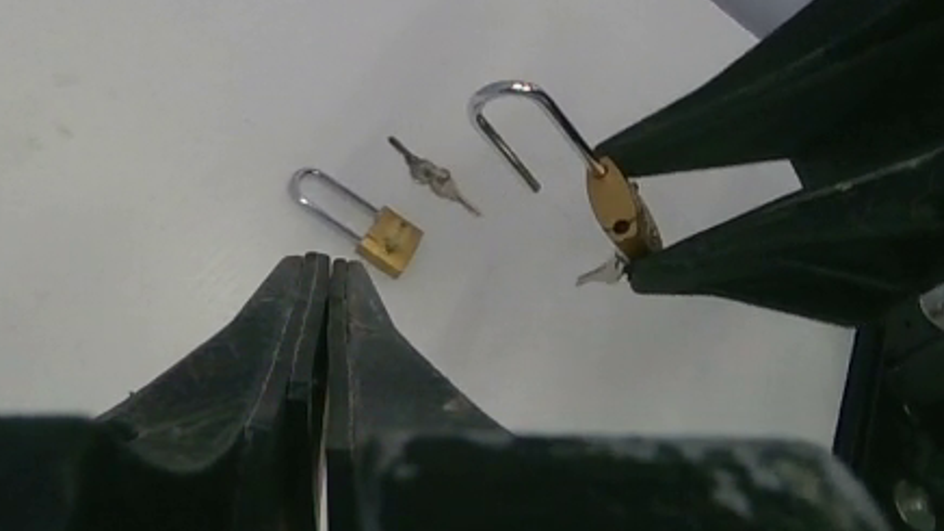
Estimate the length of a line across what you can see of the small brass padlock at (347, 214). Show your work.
Physical size ≈ 7.3 cm
Opposite edges: (293, 178), (410, 256)
Size in the image = √((410 − 293)² + (256 − 178)²) = 141 px
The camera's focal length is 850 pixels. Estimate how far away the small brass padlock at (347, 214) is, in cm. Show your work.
Depth = focal length × physical size ÷ size in the image = 850 × 7.3 ÷ 141 = 44.0 cm
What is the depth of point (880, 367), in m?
0.535
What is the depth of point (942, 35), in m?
0.236
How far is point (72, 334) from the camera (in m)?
0.358
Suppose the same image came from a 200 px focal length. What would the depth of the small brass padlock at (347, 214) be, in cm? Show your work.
Depth = focal length × physical size ÷ size in the image = 200 × 7.3 ÷ 141 = 10.4 cm
